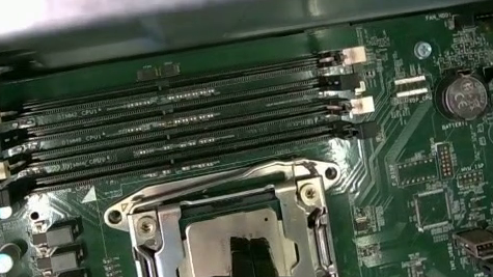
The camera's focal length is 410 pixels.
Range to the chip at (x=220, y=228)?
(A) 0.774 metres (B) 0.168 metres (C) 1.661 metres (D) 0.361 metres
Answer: B
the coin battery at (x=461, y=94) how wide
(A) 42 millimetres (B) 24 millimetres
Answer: B
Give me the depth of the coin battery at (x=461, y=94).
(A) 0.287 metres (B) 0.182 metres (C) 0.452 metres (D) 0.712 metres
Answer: B
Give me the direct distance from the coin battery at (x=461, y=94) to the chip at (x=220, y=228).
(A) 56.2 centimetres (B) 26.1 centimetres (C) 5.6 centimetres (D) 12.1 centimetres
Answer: D
